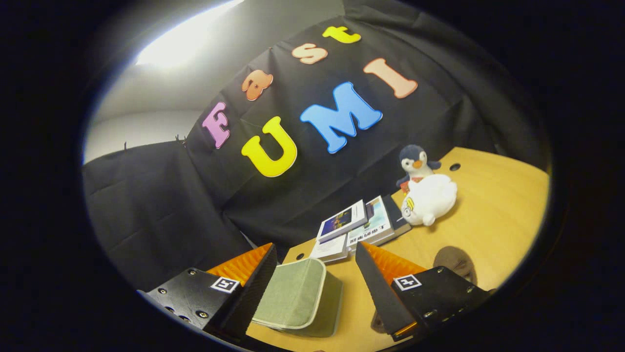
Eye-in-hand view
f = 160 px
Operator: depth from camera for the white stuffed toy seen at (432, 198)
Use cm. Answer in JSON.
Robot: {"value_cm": 36.5}
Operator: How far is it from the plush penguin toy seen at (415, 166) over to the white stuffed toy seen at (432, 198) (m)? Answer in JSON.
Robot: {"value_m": 0.158}
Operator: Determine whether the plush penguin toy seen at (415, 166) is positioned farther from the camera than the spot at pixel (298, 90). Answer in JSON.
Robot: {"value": false}
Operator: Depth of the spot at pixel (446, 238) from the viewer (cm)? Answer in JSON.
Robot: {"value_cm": 29.1}
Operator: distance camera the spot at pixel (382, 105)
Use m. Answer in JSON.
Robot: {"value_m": 0.679}
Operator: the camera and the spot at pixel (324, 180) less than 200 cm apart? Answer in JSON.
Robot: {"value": true}
